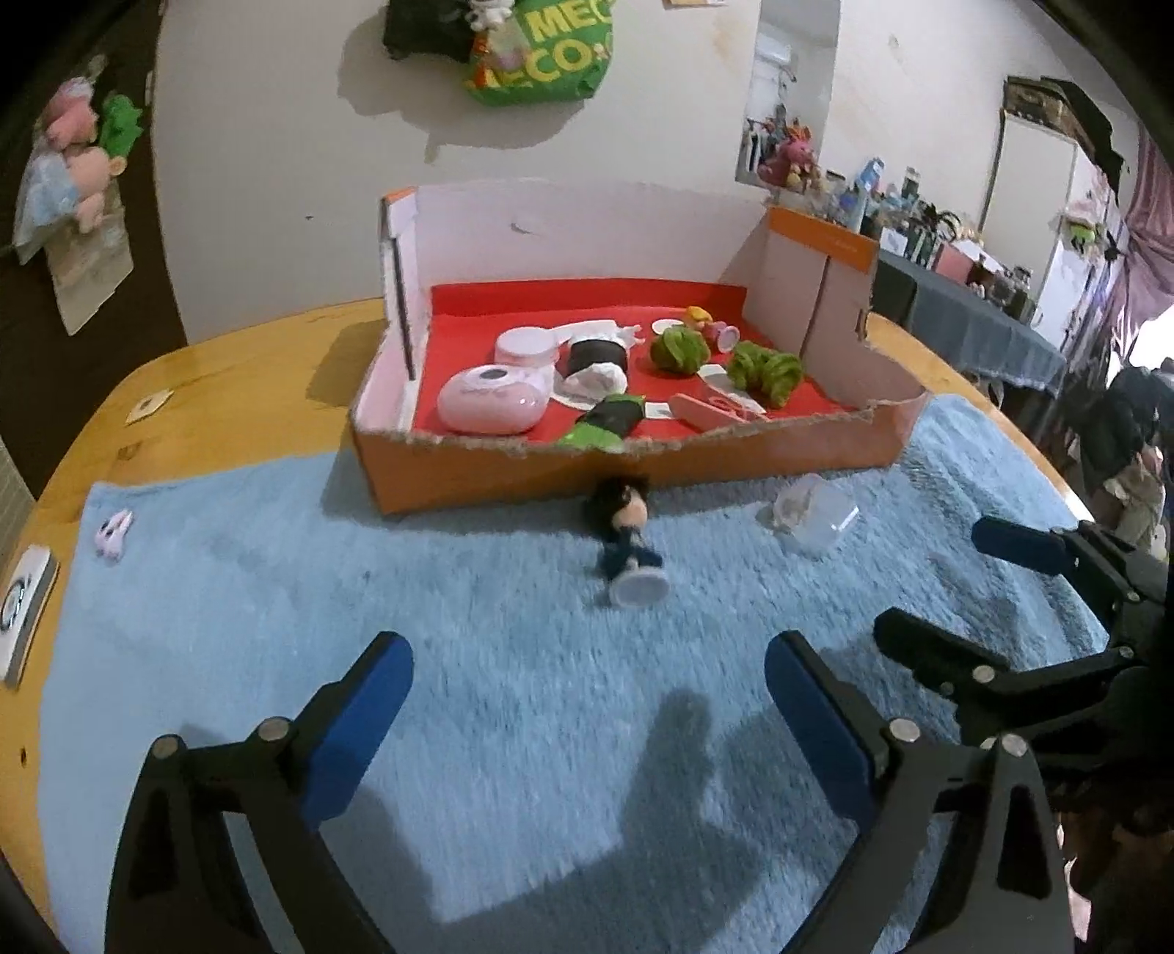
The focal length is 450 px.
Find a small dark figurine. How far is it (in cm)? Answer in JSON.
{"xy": [617, 508], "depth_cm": 16.5}
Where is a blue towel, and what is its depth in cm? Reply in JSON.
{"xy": [585, 776], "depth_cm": 11.2}
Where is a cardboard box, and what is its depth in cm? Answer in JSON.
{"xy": [805, 273], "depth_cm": 26.7}
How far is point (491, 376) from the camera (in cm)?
19.9
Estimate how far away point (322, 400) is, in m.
0.239
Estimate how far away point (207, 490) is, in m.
0.171
